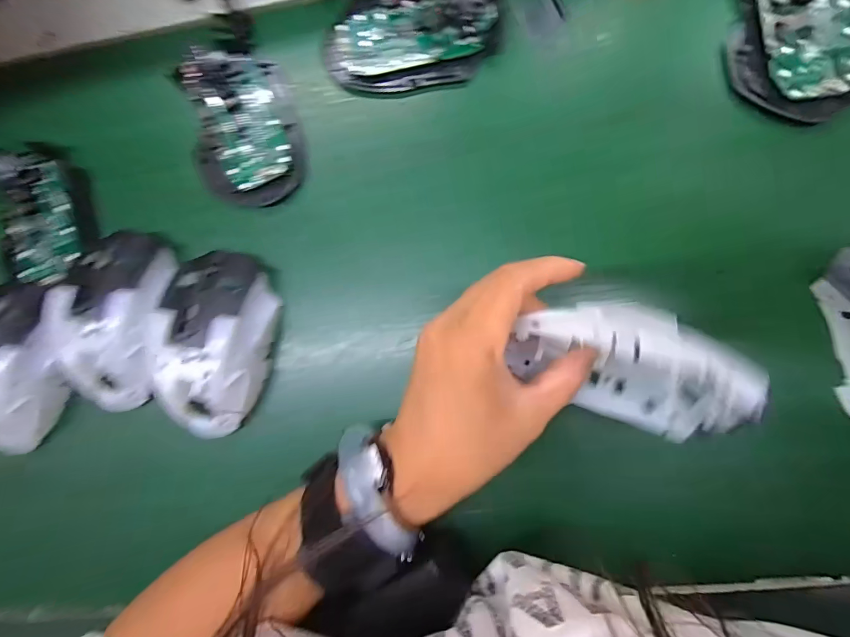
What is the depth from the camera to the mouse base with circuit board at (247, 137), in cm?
26.2
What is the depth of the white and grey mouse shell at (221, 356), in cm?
23.8
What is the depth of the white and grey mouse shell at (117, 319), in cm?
24.6
